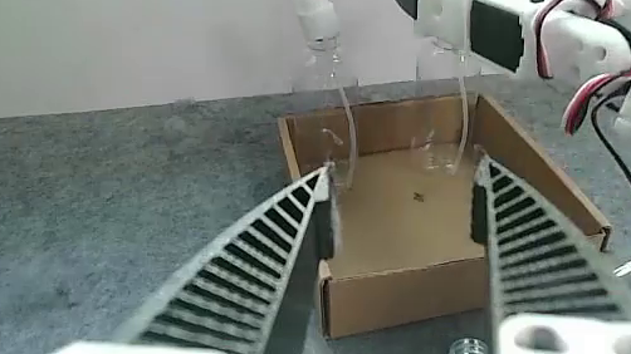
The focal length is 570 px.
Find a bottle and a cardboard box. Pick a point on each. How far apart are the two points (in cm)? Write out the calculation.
Bottle: pixel (326, 83), depth ≈ 34.8 cm
Cardboard box: pixel (409, 210), depth ≈ 35.8 cm
Offset across the image ≈ 9.5 cm
Depth offset = 35.8 - 34.8 = 1.0 cm
Distance = sqrt(offset across the image^2 + depth offset^2) = sqrt(9.5^2 + 1.0^2) = 9.6 cm
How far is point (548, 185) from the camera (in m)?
0.346
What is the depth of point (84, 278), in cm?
31.1
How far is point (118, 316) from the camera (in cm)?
28.9
